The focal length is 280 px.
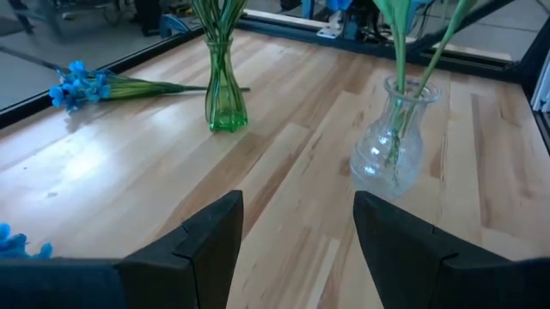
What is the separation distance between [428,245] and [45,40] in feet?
14.408

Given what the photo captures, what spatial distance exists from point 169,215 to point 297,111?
0.268m

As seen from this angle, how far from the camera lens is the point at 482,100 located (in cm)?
51.9

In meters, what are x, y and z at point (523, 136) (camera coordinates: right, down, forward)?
(0.390, -0.034, 0.436)

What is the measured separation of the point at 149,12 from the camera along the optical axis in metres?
3.295

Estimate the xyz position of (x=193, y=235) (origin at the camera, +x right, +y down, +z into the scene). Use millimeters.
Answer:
(-21, 19, 69)

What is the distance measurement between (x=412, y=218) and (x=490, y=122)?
19.81 inches

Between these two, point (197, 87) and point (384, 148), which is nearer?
point (384, 148)

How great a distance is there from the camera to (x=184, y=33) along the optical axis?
700 millimetres

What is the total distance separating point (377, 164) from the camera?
29.3 centimetres

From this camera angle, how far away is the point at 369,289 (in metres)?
0.249

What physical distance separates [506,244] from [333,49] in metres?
0.546

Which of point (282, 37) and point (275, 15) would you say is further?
point (275, 15)

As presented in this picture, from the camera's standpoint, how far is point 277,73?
581mm

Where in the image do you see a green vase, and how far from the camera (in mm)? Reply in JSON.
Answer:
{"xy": [225, 108], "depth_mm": 408}

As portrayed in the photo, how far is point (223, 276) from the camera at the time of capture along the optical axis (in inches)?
3.15

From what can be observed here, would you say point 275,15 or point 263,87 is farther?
point 275,15

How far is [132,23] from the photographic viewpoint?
3.735 meters
